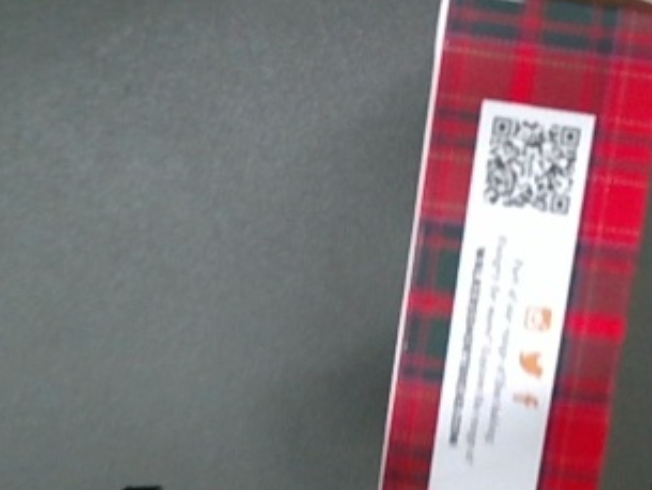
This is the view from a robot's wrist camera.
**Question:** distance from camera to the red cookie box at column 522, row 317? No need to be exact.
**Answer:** 141 mm

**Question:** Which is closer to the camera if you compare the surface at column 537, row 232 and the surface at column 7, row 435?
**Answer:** the surface at column 537, row 232

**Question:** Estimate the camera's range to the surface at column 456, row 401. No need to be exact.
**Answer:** 146 mm

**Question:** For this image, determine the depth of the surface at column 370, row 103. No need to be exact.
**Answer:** 227 mm

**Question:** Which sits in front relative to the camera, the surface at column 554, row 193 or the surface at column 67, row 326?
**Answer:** the surface at column 554, row 193

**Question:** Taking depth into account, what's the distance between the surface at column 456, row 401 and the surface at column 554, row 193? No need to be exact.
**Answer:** 40 mm

